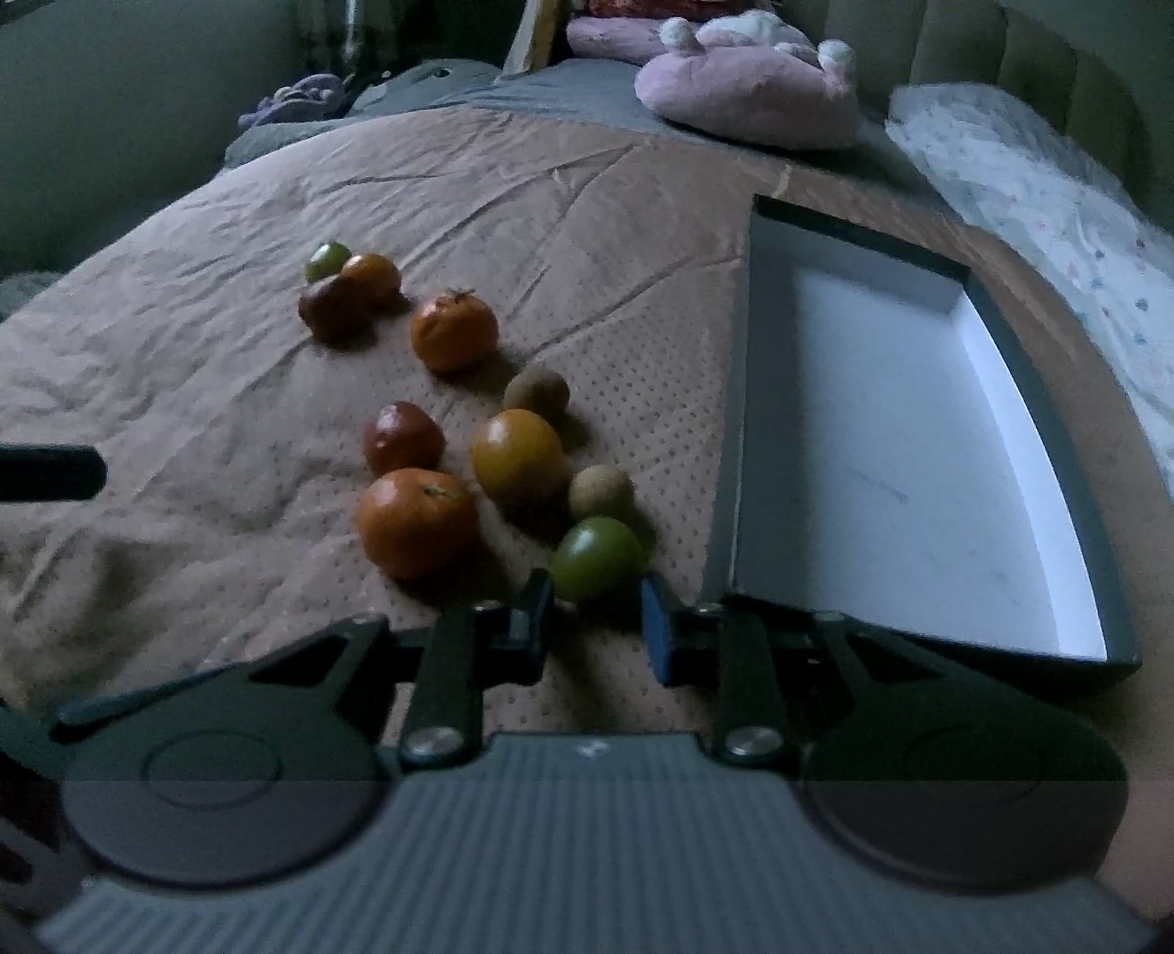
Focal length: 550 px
(1) Is the small orange at pixel (454,329) wider than 6 centimetres across?
(A) Yes
(B) No
Solution: B
(2) Relative to the green fruit at pixel (601,555), which way is the orange fruit at pixel (413,518) in the photo: right or left?
(A) left
(B) right
Solution: A
(3) Toward the small orange at pixel (454,329): does the orange fruit at pixel (413,518) go closer to the camera or farther from the camera?
(A) farther
(B) closer
Solution: A
(4) Which is true of the green fruit at pixel (601,555) compared with the small orange at pixel (454,329): it is farther from the camera, or it is closer to the camera?
(A) closer
(B) farther
Solution: A
(5) For moving the green fruit at pixel (601,555) to the small orange at pixel (454,329), state the direction in the image: up or down.
(A) up
(B) down
Solution: A
(6) In this photo, would you say the small orange at pixel (454,329) is down or up from the orange fruit at pixel (413,518)?
(A) up
(B) down
Solution: A
